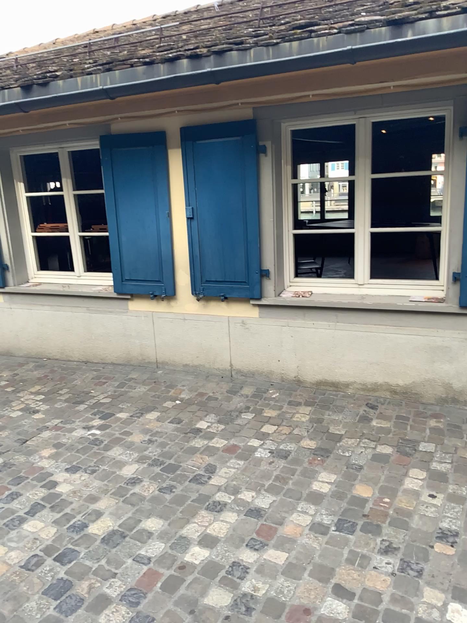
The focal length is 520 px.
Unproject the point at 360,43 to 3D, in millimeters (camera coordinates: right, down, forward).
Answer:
(707, -1446, 2865)

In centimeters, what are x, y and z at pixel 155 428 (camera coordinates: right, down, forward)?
(-49, 79, 331)

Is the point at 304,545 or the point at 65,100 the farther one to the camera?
the point at 65,100

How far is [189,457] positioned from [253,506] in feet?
1.92

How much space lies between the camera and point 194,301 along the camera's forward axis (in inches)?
159

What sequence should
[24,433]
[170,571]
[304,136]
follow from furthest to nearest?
[304,136]
[24,433]
[170,571]

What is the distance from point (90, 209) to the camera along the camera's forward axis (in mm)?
4543

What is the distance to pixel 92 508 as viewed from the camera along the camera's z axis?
2.51 metres

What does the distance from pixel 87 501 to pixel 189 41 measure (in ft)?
9.79

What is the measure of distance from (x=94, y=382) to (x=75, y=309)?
785 millimetres

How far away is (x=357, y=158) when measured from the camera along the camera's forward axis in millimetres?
3566

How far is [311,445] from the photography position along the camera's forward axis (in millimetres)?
3008

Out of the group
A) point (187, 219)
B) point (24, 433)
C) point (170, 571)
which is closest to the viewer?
point (170, 571)

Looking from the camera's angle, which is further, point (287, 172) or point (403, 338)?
point (287, 172)

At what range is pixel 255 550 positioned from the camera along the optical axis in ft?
7.17

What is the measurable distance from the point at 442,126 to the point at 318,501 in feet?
8.02

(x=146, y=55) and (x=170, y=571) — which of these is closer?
(x=170, y=571)

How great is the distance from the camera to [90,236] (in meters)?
4.62

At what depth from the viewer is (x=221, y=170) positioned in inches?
145

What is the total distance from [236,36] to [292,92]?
2.01 ft

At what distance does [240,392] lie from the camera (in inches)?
148

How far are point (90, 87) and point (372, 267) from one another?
2.34 meters

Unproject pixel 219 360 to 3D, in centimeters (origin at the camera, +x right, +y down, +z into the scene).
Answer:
(-11, 44, 410)
